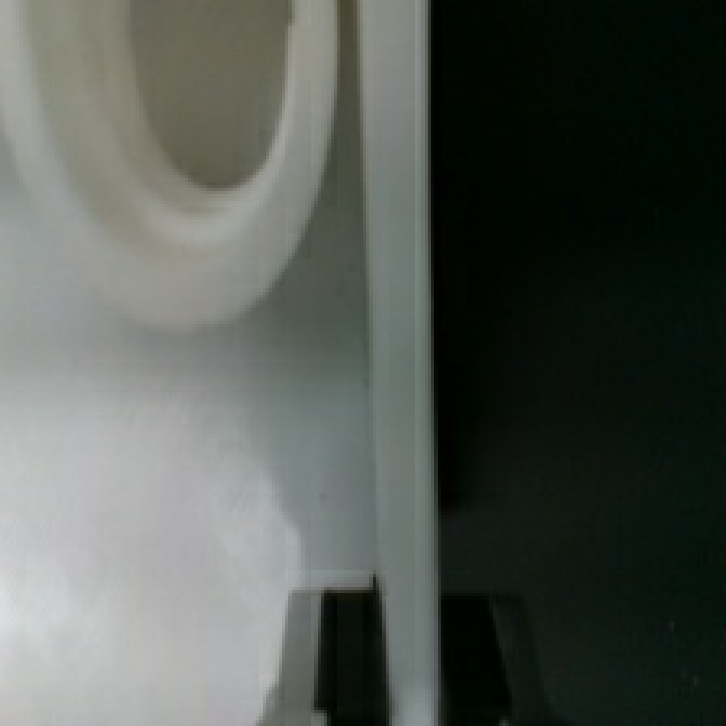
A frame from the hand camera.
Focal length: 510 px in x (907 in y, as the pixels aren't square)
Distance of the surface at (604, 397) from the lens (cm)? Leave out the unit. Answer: 11.6
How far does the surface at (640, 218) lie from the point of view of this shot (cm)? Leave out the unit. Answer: 10.9
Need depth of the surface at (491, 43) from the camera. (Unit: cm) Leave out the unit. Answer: 10.2
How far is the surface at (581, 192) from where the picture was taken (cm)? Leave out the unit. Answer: 10.8
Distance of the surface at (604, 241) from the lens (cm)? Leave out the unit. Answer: 11.0
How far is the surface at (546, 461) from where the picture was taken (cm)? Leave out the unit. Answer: 12.0
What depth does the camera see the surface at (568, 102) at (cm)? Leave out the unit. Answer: 10.5
